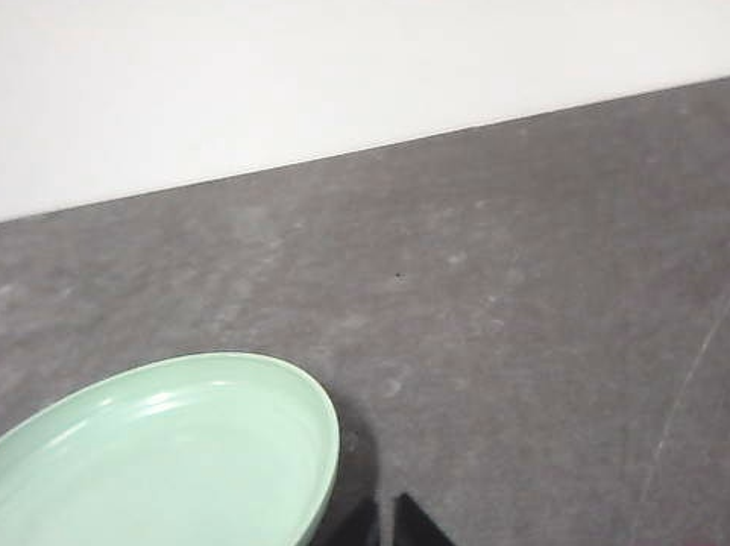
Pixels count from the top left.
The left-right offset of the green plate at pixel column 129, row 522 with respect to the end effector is 116 mm to the left.
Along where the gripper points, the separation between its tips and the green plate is 161 mm.
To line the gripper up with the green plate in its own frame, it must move 113 mm down.
